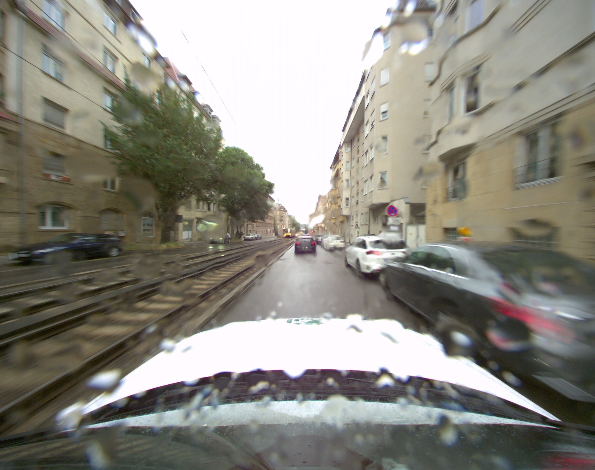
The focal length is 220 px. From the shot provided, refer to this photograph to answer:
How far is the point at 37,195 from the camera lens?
1353 cm

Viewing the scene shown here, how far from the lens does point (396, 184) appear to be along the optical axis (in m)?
16.8

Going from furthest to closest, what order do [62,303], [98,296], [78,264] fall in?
[78,264] → [98,296] → [62,303]

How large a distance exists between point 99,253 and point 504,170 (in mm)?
19133

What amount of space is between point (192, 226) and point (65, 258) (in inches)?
870

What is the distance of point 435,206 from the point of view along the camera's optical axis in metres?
11.2

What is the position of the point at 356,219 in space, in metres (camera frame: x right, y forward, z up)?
(7.22, 29.42, 1.79)

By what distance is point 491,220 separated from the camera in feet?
25.7

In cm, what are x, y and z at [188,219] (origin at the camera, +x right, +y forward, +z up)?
(-1581, 3121, 203)

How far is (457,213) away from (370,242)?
16.0ft

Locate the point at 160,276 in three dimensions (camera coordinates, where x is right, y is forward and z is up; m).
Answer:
(-5.35, 8.45, -1.60)

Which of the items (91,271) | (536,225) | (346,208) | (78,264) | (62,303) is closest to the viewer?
(62,303)

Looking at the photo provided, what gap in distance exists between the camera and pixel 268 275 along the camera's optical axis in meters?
8.30

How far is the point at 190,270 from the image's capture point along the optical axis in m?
9.33

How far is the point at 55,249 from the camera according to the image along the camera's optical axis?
1053 centimetres

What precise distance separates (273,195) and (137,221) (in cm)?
2317

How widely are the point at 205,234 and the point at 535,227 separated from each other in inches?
1472

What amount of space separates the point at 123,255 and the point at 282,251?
1087 cm

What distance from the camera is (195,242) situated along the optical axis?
3072cm

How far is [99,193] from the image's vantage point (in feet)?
57.7

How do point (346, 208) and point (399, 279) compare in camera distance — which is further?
point (346, 208)

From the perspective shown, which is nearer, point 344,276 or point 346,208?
point 344,276

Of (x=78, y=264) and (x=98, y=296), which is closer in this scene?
(x=98, y=296)
